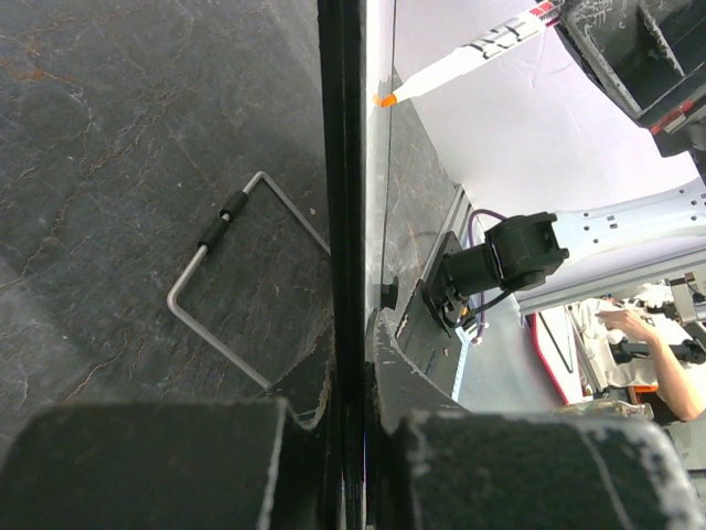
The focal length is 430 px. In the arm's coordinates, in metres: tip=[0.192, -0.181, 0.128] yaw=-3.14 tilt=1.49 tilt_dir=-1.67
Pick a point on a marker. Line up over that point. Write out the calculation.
Marker: at (533, 21)
Going straight down, the gripper lands at: (156, 392)
Error right in the picture ~ 0.007 m
Error up in the picture ~ 0.106 m
Picture right, in the arm's axes = (cos(yaw), sin(yaw)) = (cos(-3.14), sin(-3.14)) = (-1.000, -0.002)
Picture up, in the arm's axes = (-sin(yaw), cos(yaw)) = (0.002, -1.000)
Move = error right * picture right + error up * picture up = 0.007 * (-1.000, -0.002) + 0.106 * (0.002, -1.000) = (-0.007, -0.106) m
Target = tip + move = (0.192, -0.181) + (-0.007, -0.106) = (0.185, -0.287) m
Length of the move = sqrt((-0.007)**2 + (-0.106)**2) = 0.106 m
Lined up before the move (within 0.02 m)? 0.106 >= 0.02, so no
